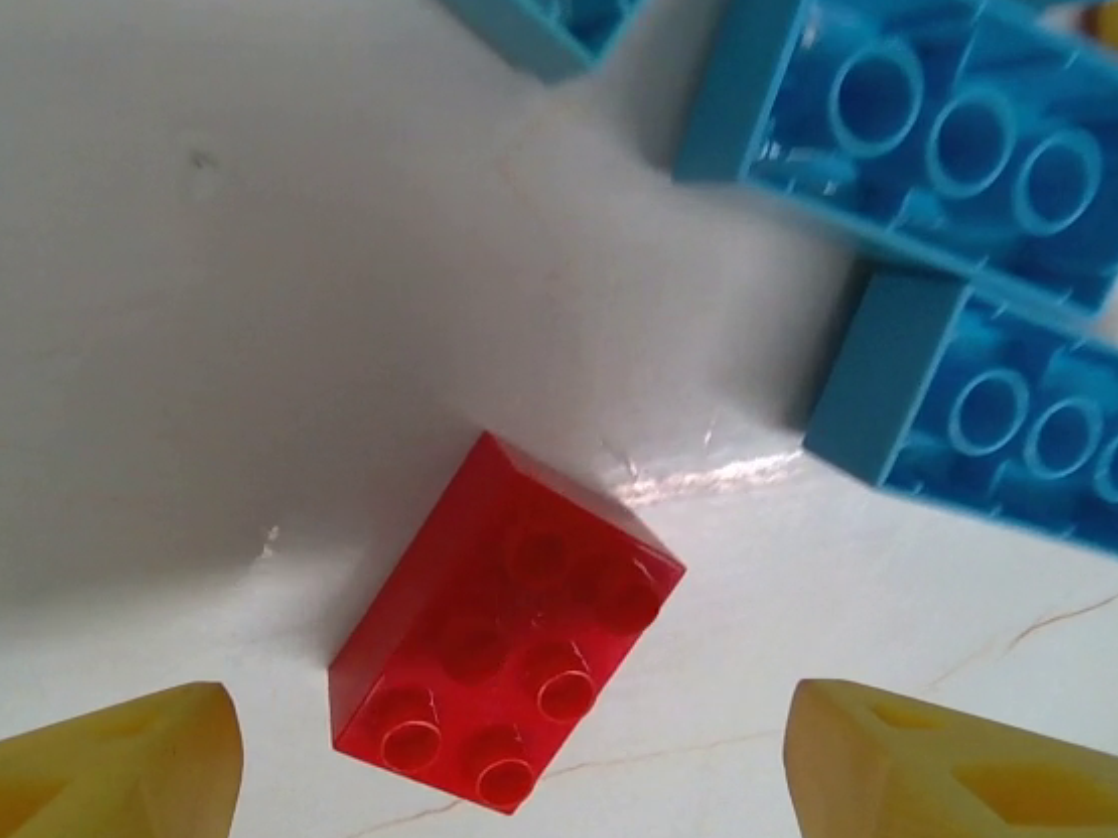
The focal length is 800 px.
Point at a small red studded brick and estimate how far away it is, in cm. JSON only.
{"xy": [506, 651], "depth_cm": 11.1}
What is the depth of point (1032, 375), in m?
0.120
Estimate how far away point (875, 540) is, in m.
0.147
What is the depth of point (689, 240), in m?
0.121
